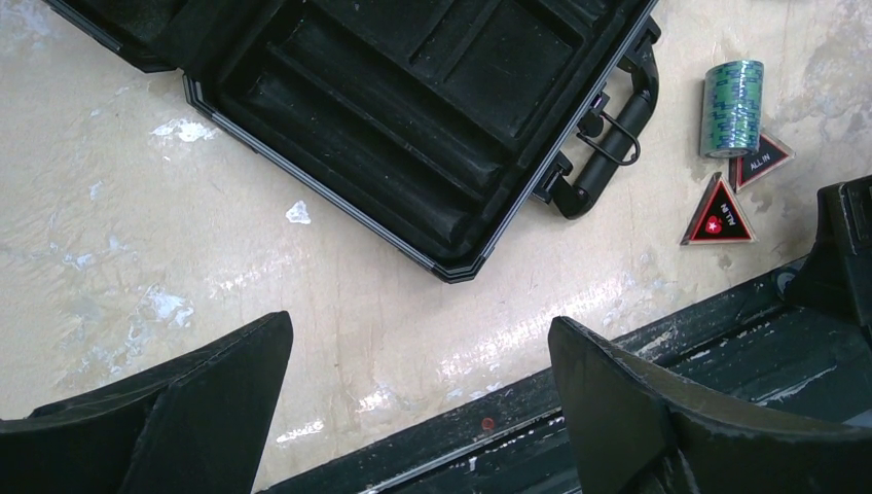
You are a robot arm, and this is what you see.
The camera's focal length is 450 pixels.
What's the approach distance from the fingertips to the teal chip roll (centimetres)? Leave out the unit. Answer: 24.3
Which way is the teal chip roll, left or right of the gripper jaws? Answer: right
